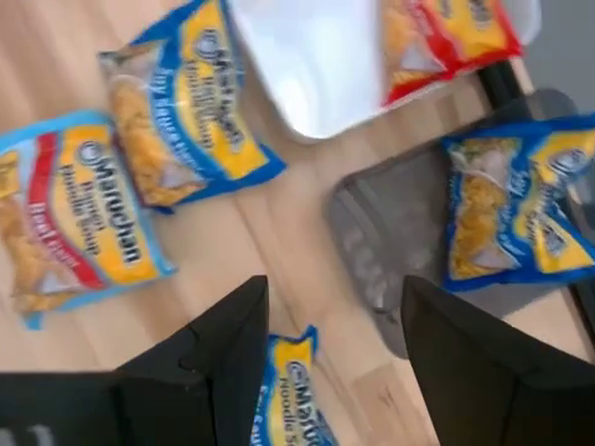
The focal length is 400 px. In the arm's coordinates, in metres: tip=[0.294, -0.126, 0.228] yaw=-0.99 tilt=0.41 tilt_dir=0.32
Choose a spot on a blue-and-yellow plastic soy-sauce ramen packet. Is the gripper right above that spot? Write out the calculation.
Blue-and-yellow plastic soy-sauce ramen packet: pixel (196, 155)
Spot straight below the gripper: (281, 256)
Offset right in the picture ≈ -0.064 m
Offset up in the picture ≈ 0.073 m
Picture right, in the arm's axes = (cos(yaw), sin(yaw)) = (cos(-0.99), sin(-0.99)) = (0.549, -0.836)
Picture up, in the arm's axes = (-sin(yaw), cos(yaw)) = (0.836, 0.549)
Move = offset right * picture right + offset up * picture up = -0.064 * (0.549, -0.836) + 0.073 * (0.836, 0.549) = (0.026, 0.094) m
Goal = tip + move = (0.294, -0.126) + (0.026, 0.094) = (0.320, -0.032) m
Length of the move = sqrt(0.026^2 + 0.094^2) = 0.098 m
Lined up (within 0.02 m)? 0.098 >= 0.02, so no
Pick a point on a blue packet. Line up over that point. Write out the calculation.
Blue packet: pixel (518, 243)
Spot straight below the gripper: (281, 256)
Offset right in the picture ≈ 0.172 m
Offset up in the picture ≈ 0.012 m
Picture right, in the arm's axes = (cos(yaw), sin(yaw)) = (cos(-0.99), sin(-0.99)) = (0.549, -0.836)
Picture up, in the arm's axes = (-sin(yaw), cos(yaw)) = (0.836, 0.549)
Move = offset right * picture right + offset up * picture up = 0.172 * (0.549, -0.836) + 0.012 * (0.836, 0.549) = (0.104, -0.137) m
Goal = tip + move = (0.294, -0.126) + (0.104, -0.137) = (0.398, -0.263) m
Length of the move = sqrt(0.104^2 + (-0.137)^2) = 0.172 m
Lined up before moving (within 0.02 m)? 0.172 >= 0.02, so no
